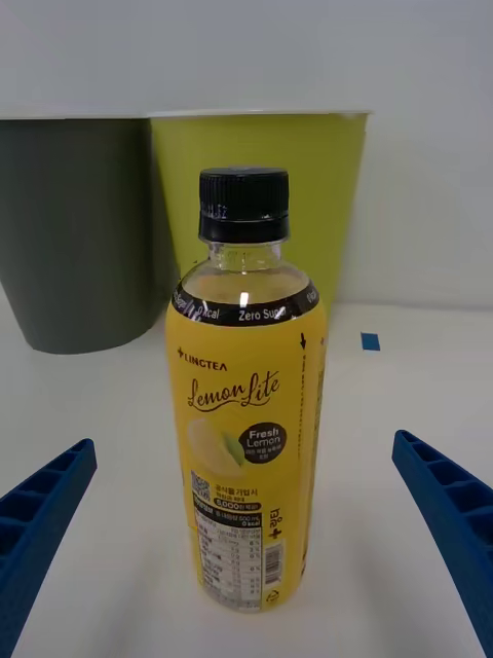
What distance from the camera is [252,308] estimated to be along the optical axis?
129 mm

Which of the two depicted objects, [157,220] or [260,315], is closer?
[260,315]

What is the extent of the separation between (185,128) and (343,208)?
0.495 ft

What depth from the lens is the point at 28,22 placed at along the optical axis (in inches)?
17.74

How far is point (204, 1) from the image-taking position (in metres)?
0.42

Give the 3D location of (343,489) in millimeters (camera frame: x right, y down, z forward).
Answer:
(68, 106, 270)

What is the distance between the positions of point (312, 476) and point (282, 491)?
23 millimetres

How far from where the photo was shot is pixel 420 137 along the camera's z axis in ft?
1.43

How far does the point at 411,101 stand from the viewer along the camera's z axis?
0.42m

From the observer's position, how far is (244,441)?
146 millimetres

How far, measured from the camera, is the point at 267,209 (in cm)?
12.4

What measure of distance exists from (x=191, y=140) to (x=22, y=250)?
0.638ft

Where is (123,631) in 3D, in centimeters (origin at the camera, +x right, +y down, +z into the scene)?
(-5.8, 14.7, 19.5)

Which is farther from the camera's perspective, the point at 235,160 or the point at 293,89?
the point at 293,89

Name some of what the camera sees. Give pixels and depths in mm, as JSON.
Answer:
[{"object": "PET bottle", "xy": [247, 411], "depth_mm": 139}]

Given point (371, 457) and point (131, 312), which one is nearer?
point (371, 457)

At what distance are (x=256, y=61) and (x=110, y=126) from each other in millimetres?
198

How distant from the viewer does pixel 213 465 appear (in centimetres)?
15.4
